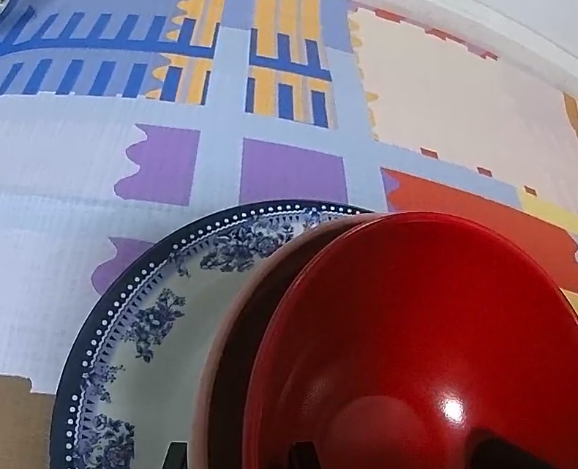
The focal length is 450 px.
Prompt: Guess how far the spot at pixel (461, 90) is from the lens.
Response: 36.8cm

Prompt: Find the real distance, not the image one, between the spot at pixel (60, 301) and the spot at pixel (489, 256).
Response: 16.6cm

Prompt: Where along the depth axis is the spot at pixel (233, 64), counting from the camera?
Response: 29.8cm

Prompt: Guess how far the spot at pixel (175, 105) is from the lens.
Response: 26.0cm

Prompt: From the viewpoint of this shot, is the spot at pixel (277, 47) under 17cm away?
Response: no

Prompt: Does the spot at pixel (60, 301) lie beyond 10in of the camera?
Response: no

